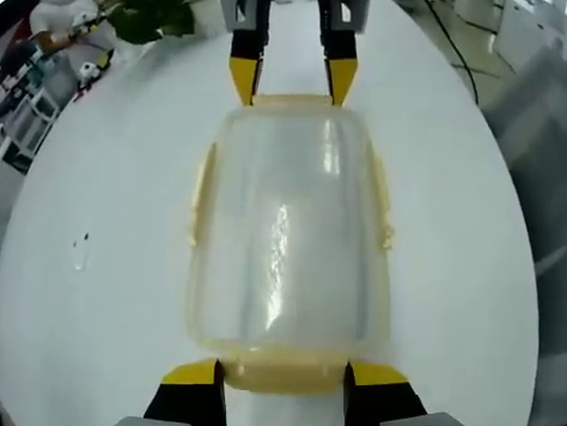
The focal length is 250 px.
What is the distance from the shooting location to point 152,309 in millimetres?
230

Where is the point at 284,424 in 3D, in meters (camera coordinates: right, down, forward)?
(0.000, 0.178, 0.161)

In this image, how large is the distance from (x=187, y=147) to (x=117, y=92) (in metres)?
0.417

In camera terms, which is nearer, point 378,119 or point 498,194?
point 498,194

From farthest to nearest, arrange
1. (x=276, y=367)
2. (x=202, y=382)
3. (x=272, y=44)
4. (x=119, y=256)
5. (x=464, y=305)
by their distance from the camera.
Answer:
(x=272, y=44), (x=119, y=256), (x=464, y=305), (x=276, y=367), (x=202, y=382)

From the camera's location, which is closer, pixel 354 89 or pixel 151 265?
pixel 151 265

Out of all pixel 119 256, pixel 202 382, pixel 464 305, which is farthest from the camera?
pixel 119 256

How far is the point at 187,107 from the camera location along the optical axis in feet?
1.226

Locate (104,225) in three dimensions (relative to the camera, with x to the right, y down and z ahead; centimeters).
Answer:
(-25.5, 1.0, 29.8)

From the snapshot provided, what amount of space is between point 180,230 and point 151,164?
0.133 m

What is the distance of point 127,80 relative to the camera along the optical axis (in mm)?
524

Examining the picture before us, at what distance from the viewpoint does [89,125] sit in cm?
47.0

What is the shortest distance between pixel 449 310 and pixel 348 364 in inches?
5.94

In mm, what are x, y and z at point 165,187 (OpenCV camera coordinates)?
(-150, -36, 300)

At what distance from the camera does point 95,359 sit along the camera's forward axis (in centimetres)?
21.1

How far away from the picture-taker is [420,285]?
7.73 inches

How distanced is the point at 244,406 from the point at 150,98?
1.743 feet

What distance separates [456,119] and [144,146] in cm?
46.2

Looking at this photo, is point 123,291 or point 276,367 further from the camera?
point 123,291

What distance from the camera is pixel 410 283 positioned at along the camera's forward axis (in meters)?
0.199

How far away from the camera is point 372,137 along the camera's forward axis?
0.910ft

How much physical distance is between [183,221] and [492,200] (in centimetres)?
35.3

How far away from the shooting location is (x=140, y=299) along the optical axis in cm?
23.7
